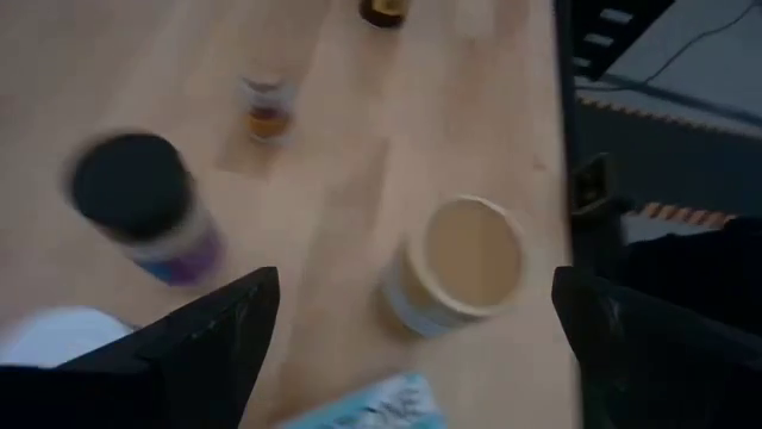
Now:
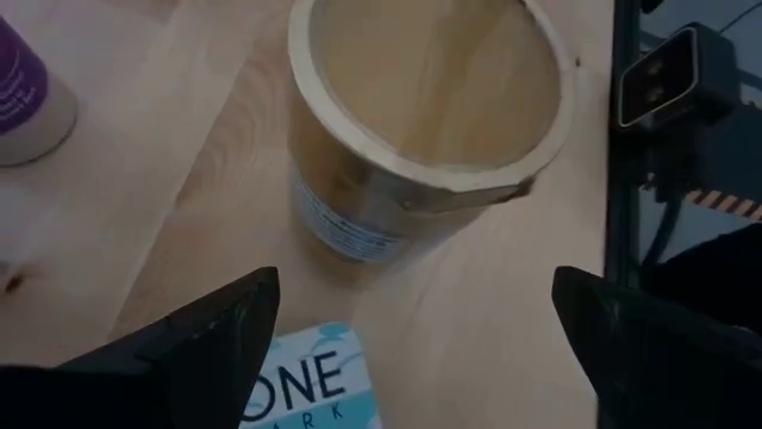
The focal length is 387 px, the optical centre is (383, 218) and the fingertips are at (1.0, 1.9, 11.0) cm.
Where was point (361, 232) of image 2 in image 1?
[425, 321]
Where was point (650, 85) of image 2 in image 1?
[586, 187]
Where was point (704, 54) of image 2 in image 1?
[611, 175]
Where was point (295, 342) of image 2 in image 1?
[390, 386]
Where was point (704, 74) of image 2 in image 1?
[614, 186]
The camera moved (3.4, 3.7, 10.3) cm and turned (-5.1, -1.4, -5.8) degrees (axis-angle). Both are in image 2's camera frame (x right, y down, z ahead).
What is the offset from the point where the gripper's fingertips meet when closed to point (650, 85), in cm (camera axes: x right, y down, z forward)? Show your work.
Same point in image 1: (586, 187)
Lens distortion: small
With the camera's turn undone = (586, 187) rotated by (5.1, 1.4, 5.8) degrees = (604, 173)
Shift in y = 173 − 85 = 88 px
Pixels from centre = 173 − 218 = -45 px
Depth = (focal length × move down − pixels from centre × move ahead) / shift = (387 × 3.7 − (-45) × 10.3) / 88 = (1431.9 − (-463.5)) / 88 = 1895.4 / 88 = 21.5 cm
Right of the camera ≈ 15.1 cm
Down from the camera ≈ -7.5 cm
From the fingertips = (right, down, depth) − fingertips = (15.1, -7.5, 21.5) − (1.0, 1.9, 11.0) = (14.1, -9.4, 10.5) cm
Would closing now pinch that exact spot? no
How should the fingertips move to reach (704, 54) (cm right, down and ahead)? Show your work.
Same point in image 1: (611, 175)
Lens distortion: small
With the camera's turn undone = (611, 175) rotated by (5.1, 1.4, 5.8) degrees = (632, 163)
Shift in y = 163 − 54 = 109 px
Pixels from centre = 163 − 218 = -55 px
Depth = (focal length × move down − pixels from centre × move ahead) / shift = (387 × 3.7 − (-55) × 10.3) / 109 = (1431.9 − (-566.5)) / 109 = 1998.4 / 109 = 18.3 cm
Right of the camera ≈ 15.4 cm
Down from the camera ≈ -7.9 cm
From the fingertips = (right, down, depth) − fingertips = (15.4, -7.9, 18.3) − (1.0, 1.9, 11.0) = (14.4, -9.8, 7.3) cm
Would closing now pinch that exact spot? no
